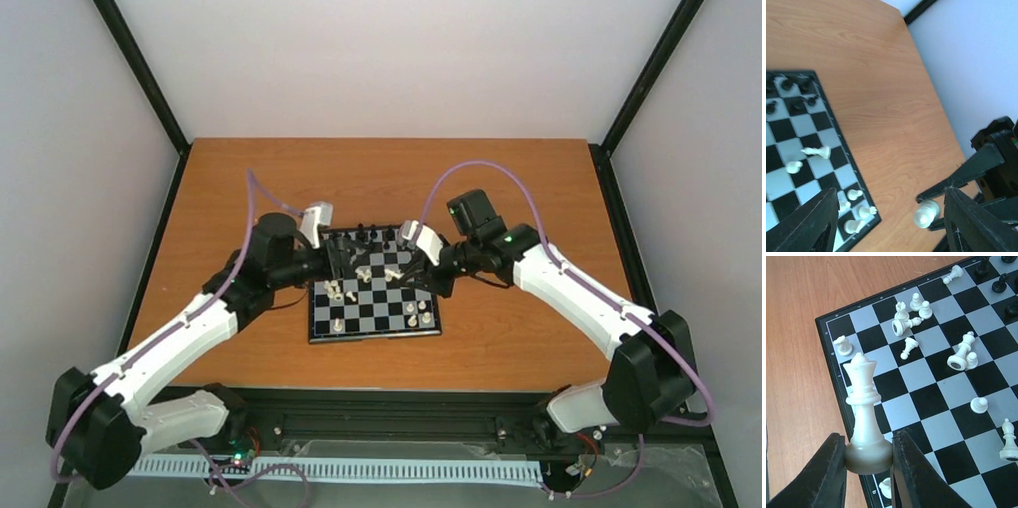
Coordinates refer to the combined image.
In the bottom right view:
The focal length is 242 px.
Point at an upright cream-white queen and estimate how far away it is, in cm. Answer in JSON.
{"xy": [866, 409], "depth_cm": 8.6}
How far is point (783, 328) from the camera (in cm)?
35.0
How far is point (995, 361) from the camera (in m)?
0.255
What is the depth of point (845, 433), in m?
0.275
